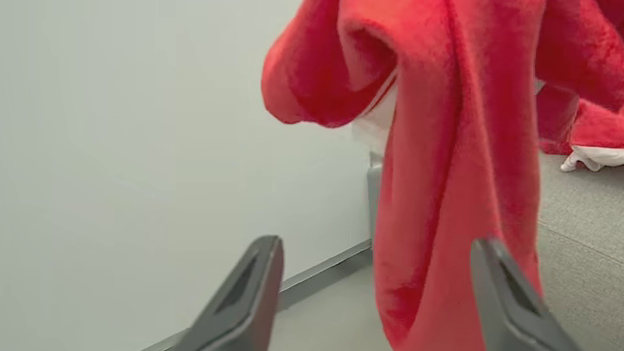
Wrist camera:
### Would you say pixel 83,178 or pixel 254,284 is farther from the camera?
pixel 83,178

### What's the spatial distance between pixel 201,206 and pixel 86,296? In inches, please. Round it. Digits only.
8

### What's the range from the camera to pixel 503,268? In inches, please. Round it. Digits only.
4

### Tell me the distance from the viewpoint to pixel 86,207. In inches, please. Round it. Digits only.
25

